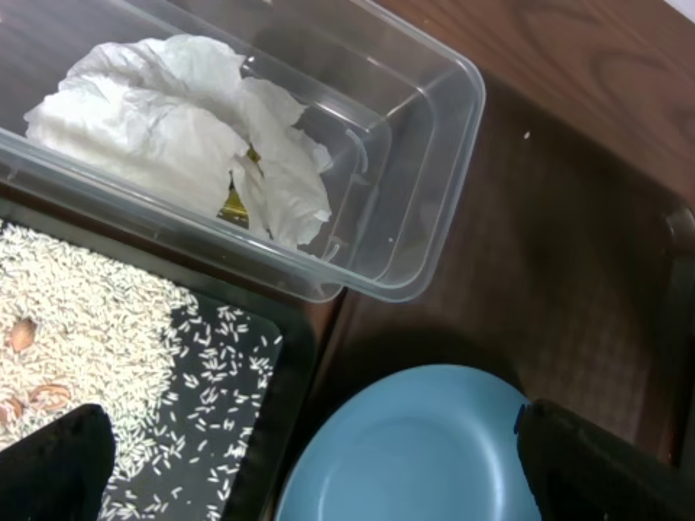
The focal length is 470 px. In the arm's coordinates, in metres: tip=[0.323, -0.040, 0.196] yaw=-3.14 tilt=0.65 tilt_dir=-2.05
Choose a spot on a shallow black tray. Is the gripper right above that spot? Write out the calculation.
Shallow black tray: at (278, 348)
Spot straight below the gripper: (200, 349)
Gap right in the image ≈ 0.048 m
Gap up in the image ≈ 0.001 m
Image right, in the arm's axes = (cos(yaw), sin(yaw)) = (cos(-3.14), sin(-3.14)) = (-1.000, -0.002)
Image up, in the arm's axes = (-sin(yaw), cos(yaw)) = (0.002, -1.000)
Move = gap right * image right + gap up * image up = 0.048 * (-1.000, -0.002) + 0.001 * (0.002, -1.000) = (-0.048, -0.001) m
Target = tip + move = (0.323, -0.040) + (-0.048, -0.001) = (0.275, -0.041) m
Length of the move = sqrt((-0.048)^2 + (-0.001)^2) = 0.048 m
Lined up (within 0.02 m)? 0.048 >= 0.02, so no
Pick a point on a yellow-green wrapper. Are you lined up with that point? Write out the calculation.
Yellow-green wrapper: at (236, 203)
Spot straight below the gripper: (200, 349)
Gap right in the image ≈ 0.010 m
Gap up in the image ≈ 0.080 m
Image right, in the arm's axes = (cos(yaw), sin(yaw)) = (cos(-3.14), sin(-3.14)) = (-1.000, -0.002)
Image up, in the arm's axes = (-sin(yaw), cos(yaw)) = (0.002, -1.000)
Move = gap right * image right + gap up * image up = 0.010 * (-1.000, -0.002) + 0.080 * (0.002, -1.000) = (-0.010, -0.080) m
Target = tip + move = (0.323, -0.040) + (-0.010, -0.080) = (0.313, -0.120) m
Length of the move = sqrt((-0.010)^2 + (-0.080)^2) = 0.081 m
Lined up (within 0.02 m)? 0.081 >= 0.02, so no
